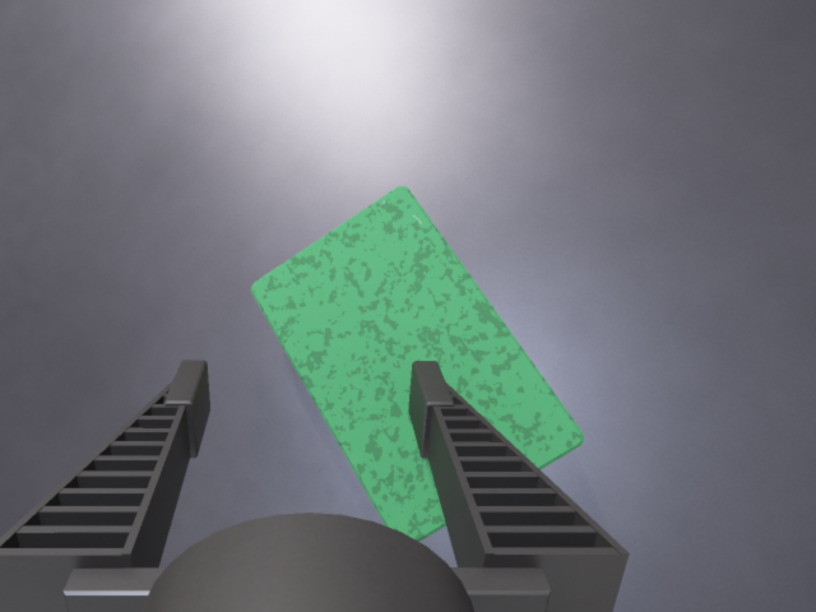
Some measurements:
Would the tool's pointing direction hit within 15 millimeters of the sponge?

No.

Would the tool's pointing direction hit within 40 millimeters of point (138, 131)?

No.

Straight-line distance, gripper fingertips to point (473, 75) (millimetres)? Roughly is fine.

145

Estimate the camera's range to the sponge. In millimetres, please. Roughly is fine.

196

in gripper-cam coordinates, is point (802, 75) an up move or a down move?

up

